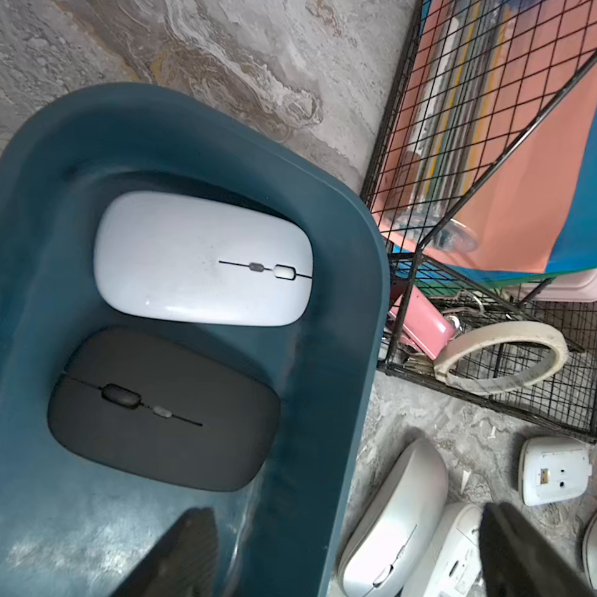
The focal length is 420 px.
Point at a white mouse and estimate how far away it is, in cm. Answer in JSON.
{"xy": [190, 258], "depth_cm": 19.9}
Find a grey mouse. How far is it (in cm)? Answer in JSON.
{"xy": [157, 411], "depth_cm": 19.1}
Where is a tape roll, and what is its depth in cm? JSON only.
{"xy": [527, 331], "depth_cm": 26.3}
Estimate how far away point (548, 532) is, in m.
0.429
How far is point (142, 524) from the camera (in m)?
0.211
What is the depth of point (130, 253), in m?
0.189
